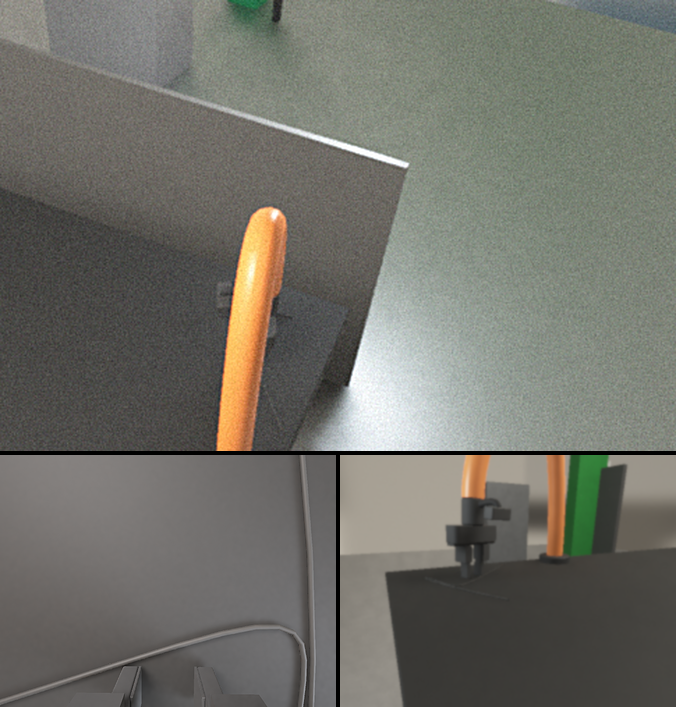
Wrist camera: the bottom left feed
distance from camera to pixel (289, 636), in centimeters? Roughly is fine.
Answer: 13 centimeters.
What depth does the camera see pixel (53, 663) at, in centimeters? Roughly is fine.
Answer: 12 centimeters.
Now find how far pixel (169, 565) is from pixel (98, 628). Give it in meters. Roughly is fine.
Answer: 0.05 meters.
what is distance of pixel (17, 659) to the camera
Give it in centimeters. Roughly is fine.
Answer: 12 centimeters.
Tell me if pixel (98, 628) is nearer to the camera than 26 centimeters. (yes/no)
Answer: Yes.
